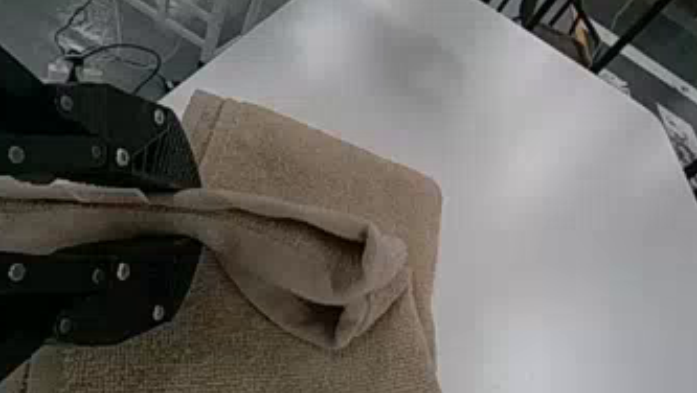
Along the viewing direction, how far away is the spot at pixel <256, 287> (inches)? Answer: Roughly 8.8 inches from the viewpoint.
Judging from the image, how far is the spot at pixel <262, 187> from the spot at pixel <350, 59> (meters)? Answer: ~0.240 meters
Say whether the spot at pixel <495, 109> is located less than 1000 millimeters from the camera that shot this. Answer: Yes.
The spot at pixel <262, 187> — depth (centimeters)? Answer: 27.9 centimeters from the camera.
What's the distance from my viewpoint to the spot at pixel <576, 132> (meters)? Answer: It's 0.594 meters away.
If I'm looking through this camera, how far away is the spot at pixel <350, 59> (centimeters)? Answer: It's roughly 47.0 centimeters from the lens.
